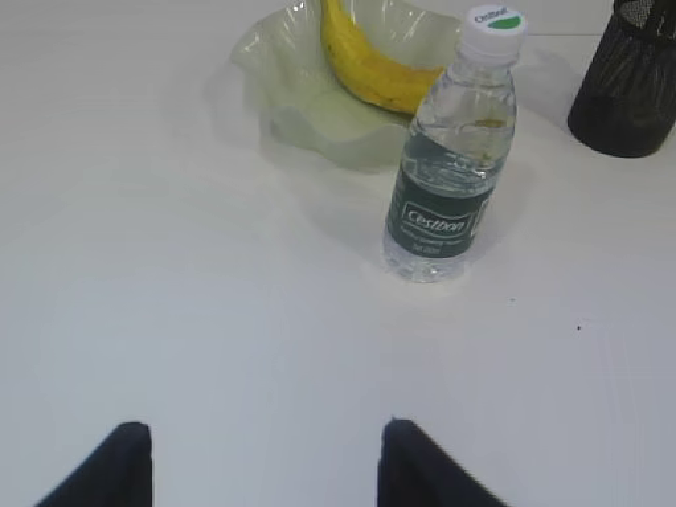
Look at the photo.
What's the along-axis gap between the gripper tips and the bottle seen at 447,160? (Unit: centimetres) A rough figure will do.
28 centimetres forward.

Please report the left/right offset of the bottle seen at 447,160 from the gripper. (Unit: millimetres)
That's 110 millimetres to the right.

